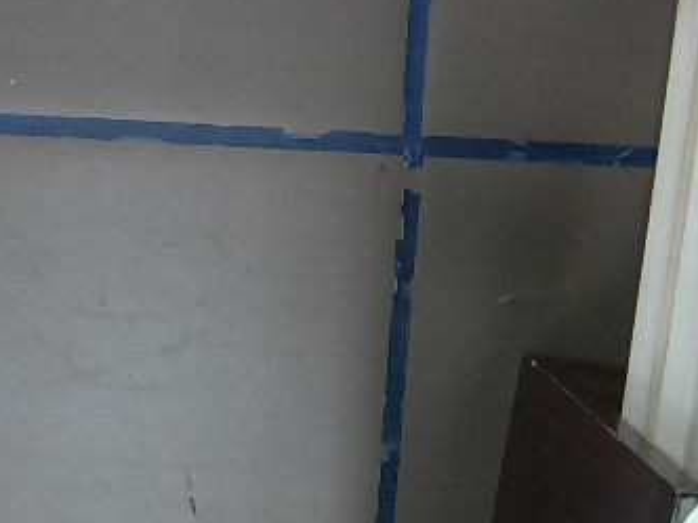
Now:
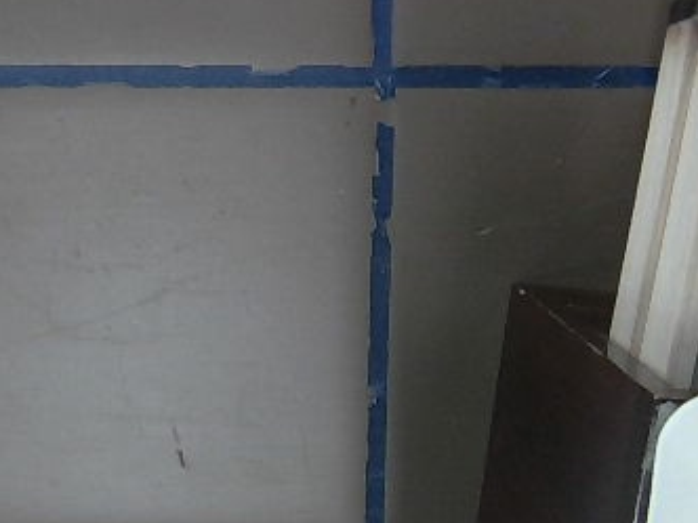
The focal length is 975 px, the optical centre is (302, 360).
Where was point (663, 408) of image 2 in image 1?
[684, 503]
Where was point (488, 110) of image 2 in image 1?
[511, 182]
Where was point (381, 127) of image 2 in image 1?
[408, 193]
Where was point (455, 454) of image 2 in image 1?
[462, 514]
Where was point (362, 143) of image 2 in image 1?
[389, 208]
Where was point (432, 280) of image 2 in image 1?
[448, 343]
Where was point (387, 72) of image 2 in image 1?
[417, 141]
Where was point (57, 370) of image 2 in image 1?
[75, 414]
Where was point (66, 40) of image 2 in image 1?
[103, 95]
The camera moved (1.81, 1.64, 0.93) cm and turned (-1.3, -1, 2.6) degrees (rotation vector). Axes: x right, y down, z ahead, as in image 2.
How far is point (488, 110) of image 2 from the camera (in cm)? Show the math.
Match in image 1: (511, 182)
Lens distortion: small
With the camera's turn undone = (511, 182) rotated by (1.3, 1, -2.6) degrees = (521, 149)
Parallax in y = 149 − 110 = 39 px
Pixels from centre = 149 − 360 = -211 px
Depth = (focal length × move down − pixels from centre × move ahead) ÷ parallax = (975 × 1.64 − (-211) × 0.93) ÷ 39 = (1599 − (-196.23)) ÷ 39 = 1795.23 ÷ 39 = 46.0 cm
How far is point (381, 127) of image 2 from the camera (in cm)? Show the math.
Match in image 1: (408, 193)
Lens distortion: small
With the camera's turn undone = (408, 193) rotated by (1.3, 1, -2.6) degrees = (417, 165)
Parallax in y = 165 − 127 = 38 px
Pixels from centre = 165 − 360 = -195 px
Depth = (focal length × move down − pixels from centre × move ahead) ÷ parallax = (975 × 1.64 − (-195) × 0.93) ÷ 38 = (1599 − (-181.35)) ÷ 38 = 1780.35 ÷ 38 = 46.9 cm
